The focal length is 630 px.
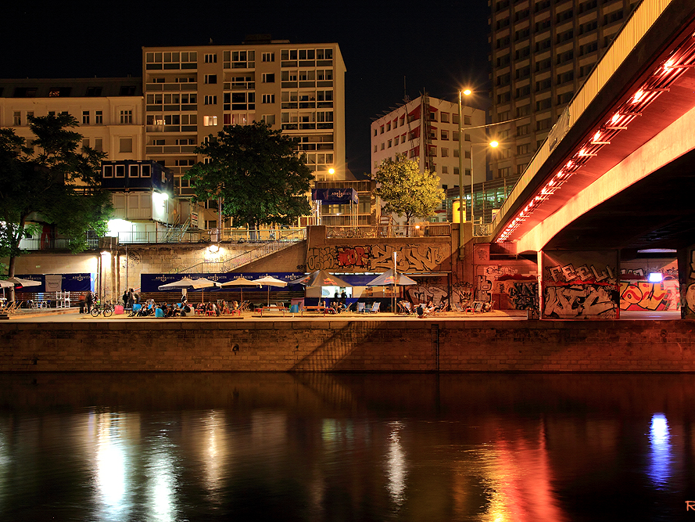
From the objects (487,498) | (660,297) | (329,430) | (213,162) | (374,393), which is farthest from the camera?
(213,162)

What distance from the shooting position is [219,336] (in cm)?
2822

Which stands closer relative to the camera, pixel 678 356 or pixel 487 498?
pixel 487 498

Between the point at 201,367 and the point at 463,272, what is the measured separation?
61.6 ft

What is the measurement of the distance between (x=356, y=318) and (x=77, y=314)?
18.6 metres

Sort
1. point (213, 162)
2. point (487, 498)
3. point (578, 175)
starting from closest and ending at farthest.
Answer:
point (487, 498) < point (578, 175) < point (213, 162)

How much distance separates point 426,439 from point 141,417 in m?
10.0

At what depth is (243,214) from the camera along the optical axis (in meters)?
52.3

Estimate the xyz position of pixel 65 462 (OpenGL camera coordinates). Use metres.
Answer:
(-7.74, -5.54, -17.60)

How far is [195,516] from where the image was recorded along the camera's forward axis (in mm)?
13827

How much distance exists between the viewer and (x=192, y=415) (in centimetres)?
2229

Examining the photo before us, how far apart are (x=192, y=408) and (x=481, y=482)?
1178 centimetres

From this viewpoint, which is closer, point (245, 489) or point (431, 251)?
point (245, 489)

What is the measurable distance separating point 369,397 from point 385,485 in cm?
881

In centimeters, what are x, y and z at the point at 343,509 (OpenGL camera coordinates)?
(-9, -548, -1402)

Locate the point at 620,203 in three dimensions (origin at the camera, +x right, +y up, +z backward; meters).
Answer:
(7.51, 1.57, -17.24)

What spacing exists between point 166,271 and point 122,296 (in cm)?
362

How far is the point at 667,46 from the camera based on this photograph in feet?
27.7

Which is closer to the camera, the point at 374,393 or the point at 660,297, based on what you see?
the point at 374,393

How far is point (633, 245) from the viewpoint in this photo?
28.4 meters

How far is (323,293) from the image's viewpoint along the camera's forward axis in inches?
1570

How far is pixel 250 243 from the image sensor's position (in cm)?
4630

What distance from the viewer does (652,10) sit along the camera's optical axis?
29.2ft
